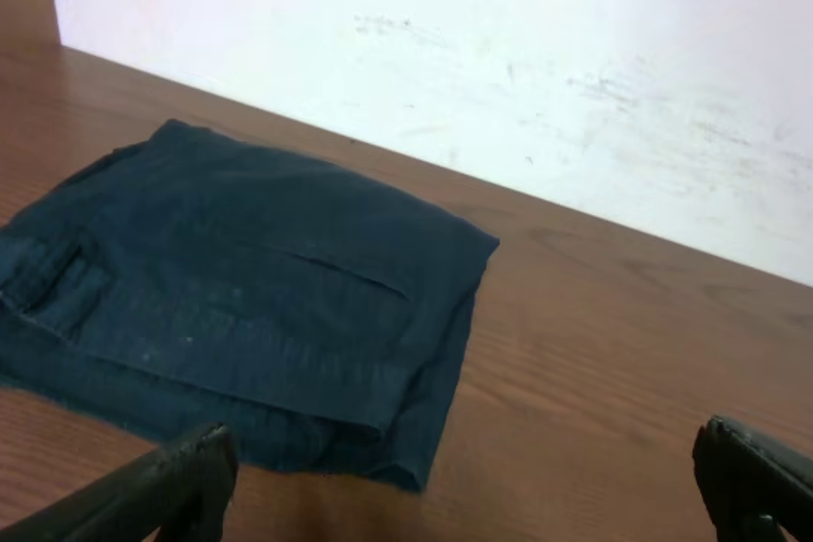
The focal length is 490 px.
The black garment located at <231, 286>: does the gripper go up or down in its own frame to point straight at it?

Move the gripper down.

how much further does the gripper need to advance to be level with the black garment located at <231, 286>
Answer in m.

Close to 0.169 m.

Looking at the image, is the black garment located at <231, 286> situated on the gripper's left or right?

That's left.

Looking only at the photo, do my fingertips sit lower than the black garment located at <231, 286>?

Yes.

